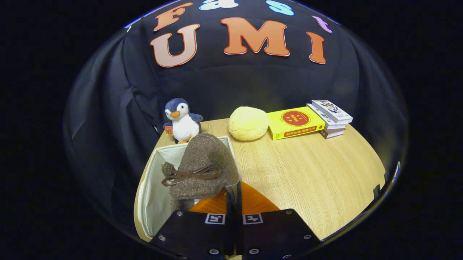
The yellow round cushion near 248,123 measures 15.9 cm across.
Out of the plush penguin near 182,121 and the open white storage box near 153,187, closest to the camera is the open white storage box.
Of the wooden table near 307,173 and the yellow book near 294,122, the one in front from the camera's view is the wooden table.
